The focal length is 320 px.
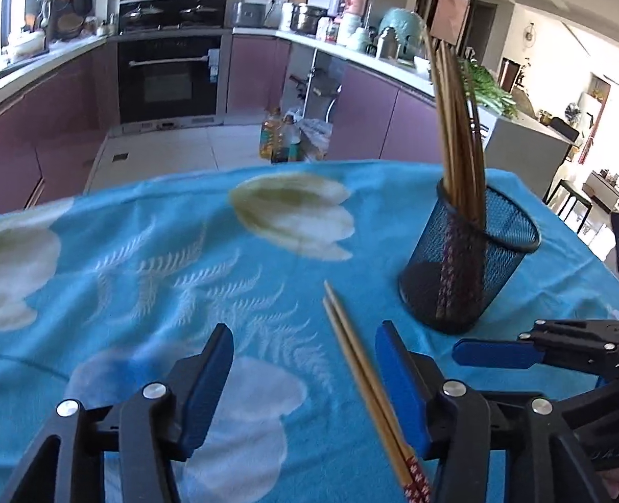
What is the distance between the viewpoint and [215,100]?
214.0 cm

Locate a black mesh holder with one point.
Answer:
(469,256)

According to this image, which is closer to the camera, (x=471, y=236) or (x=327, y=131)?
(x=471, y=236)

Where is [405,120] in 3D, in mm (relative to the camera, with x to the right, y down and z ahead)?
(338, -460, 1001)

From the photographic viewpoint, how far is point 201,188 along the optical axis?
0.288 metres

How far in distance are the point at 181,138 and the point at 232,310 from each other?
221.0 centimetres

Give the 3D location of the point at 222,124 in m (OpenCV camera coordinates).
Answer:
(-0.694, -1.019, 2.318)

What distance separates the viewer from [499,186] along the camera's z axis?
1.537 ft

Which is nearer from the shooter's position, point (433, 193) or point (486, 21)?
point (433, 193)

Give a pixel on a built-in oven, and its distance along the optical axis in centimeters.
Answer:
(170,77), 186.7 centimeters

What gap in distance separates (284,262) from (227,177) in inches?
4.59

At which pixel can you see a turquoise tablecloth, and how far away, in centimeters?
(106, 277), 20.3 centimeters

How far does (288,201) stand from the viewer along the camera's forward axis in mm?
311

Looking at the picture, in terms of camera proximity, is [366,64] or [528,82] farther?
[528,82]

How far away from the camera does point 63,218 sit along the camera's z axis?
0.222 meters

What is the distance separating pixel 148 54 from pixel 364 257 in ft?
7.499

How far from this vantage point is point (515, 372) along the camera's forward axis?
0.207 meters

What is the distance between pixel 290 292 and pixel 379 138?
1085 mm

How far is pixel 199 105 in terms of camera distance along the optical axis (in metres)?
2.122

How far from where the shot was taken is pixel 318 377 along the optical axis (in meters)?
0.188
